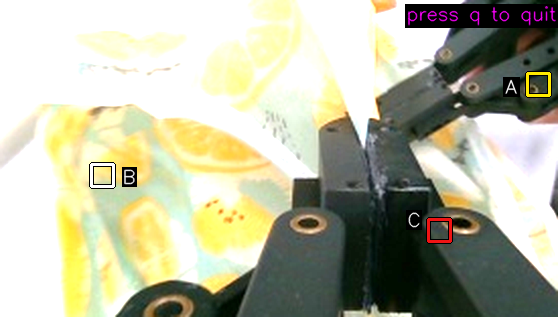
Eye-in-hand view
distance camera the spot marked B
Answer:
Around 19 cm.
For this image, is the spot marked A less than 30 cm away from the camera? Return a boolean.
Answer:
True
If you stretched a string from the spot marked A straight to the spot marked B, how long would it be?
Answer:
Around 18 cm.
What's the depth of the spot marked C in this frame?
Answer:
Around 7 cm.
